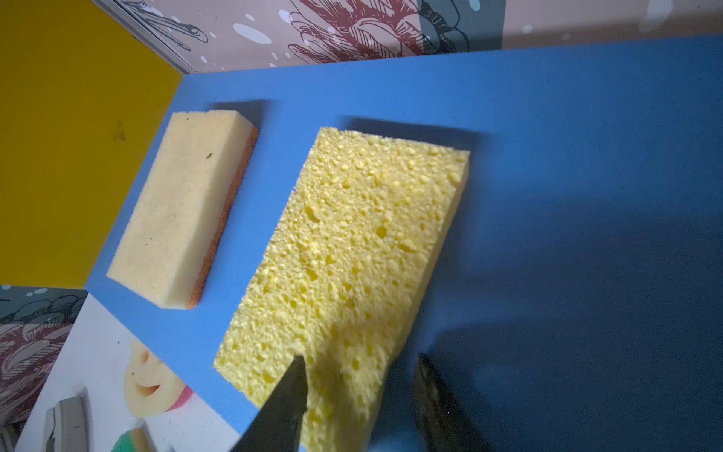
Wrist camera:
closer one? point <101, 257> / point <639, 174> point <639, 174>
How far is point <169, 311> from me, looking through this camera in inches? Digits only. 6.5
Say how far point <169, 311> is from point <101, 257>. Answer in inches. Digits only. 4.5
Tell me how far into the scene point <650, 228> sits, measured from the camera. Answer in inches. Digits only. 3.2
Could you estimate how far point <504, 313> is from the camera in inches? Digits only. 3.6
